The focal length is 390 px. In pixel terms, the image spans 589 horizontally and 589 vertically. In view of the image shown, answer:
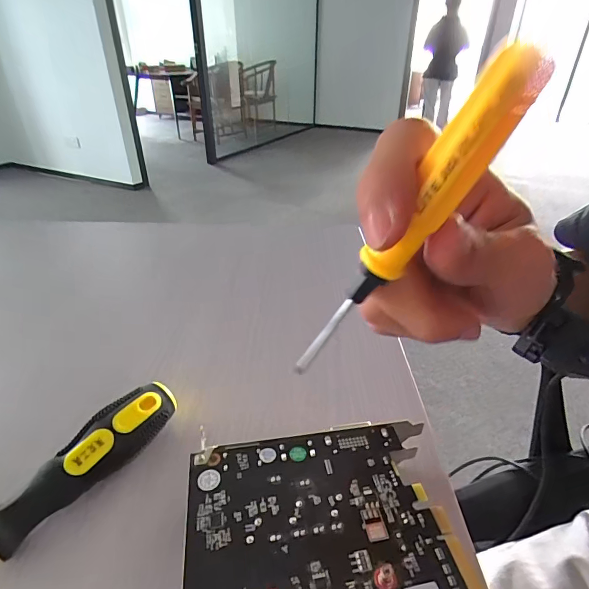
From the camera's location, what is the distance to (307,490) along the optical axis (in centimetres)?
17.6

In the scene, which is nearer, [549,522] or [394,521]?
[394,521]

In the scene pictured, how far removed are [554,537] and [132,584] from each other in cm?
36.7

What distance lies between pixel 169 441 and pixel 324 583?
13.4 cm

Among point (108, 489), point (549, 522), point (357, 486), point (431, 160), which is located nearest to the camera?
point (431, 160)

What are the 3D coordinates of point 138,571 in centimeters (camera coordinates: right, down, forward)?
(-7.4, 13.1, 18.4)

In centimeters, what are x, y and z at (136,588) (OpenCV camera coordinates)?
(-7.3, 13.6, 18.0)

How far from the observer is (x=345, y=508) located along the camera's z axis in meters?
0.17

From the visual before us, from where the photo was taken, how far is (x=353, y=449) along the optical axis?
196 mm

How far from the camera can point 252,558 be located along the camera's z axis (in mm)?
152

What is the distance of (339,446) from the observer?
0.20 meters

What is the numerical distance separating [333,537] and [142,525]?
103 mm

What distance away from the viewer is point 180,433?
0.25m

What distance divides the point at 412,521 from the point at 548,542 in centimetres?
28.3

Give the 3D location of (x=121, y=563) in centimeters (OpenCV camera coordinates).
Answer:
(-8.3, 12.9, 18.6)

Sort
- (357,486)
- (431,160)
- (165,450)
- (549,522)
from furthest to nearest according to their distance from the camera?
(549,522)
(165,450)
(357,486)
(431,160)

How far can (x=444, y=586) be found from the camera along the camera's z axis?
145 mm

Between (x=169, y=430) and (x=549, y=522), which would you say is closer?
(x=169, y=430)

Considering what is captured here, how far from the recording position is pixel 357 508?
170 millimetres

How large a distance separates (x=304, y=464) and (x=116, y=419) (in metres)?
0.11

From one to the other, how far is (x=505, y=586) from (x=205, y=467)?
29.9cm

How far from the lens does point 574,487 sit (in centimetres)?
39.3

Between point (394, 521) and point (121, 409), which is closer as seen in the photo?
point (394, 521)
